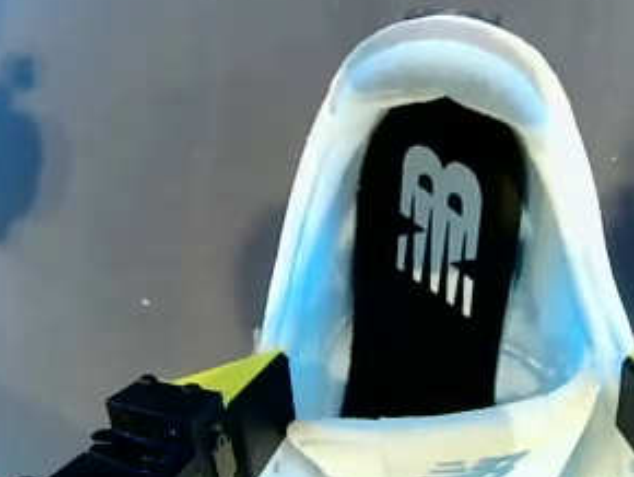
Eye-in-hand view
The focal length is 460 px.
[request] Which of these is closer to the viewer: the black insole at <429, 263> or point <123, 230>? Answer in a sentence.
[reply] The black insole at <429, 263> sits closer.
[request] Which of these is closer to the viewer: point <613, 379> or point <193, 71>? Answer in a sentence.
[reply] Point <613, 379> sits closer.
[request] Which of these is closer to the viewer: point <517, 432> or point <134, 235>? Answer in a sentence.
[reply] Point <517, 432> sits closer.
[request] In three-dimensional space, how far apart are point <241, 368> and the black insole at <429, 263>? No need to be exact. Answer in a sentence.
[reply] It's about 8 centimeters.
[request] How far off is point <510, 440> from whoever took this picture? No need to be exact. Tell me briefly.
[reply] Around 9 centimeters.
